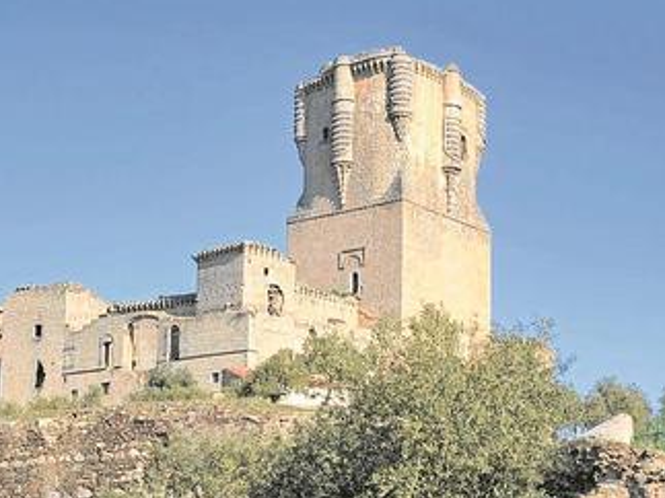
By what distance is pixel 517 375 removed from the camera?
17.6m

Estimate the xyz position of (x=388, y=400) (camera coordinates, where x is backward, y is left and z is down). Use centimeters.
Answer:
(-1609, -67, 182)

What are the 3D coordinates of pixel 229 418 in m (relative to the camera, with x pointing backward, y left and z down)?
(-31.17, 2.38, 3.94)

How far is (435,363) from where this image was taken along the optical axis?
53.7 ft

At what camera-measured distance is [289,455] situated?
1700cm

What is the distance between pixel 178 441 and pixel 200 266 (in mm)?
49949

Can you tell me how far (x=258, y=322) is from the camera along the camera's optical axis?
7537cm

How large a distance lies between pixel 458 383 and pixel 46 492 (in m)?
17.6

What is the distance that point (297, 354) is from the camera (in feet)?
239

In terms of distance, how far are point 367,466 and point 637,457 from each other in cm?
1320

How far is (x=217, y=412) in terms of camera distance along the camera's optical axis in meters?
31.3

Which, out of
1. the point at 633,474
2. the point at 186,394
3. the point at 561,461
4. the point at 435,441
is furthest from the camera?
the point at 186,394

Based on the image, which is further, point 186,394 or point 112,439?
point 186,394

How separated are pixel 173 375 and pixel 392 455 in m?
60.2

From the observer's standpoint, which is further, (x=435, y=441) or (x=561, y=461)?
(x=561, y=461)

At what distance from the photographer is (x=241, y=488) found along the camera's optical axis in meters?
17.0

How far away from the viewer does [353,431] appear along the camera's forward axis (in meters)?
16.4

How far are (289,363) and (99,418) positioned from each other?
36.5 m

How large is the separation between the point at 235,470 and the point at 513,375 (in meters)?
3.86

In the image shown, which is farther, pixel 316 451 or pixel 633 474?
pixel 633 474

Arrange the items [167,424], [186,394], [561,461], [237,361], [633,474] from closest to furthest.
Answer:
[561,461], [633,474], [167,424], [186,394], [237,361]

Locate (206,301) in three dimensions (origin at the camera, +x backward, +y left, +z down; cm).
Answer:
(-7817, 725, 306)

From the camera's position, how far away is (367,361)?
17248 millimetres
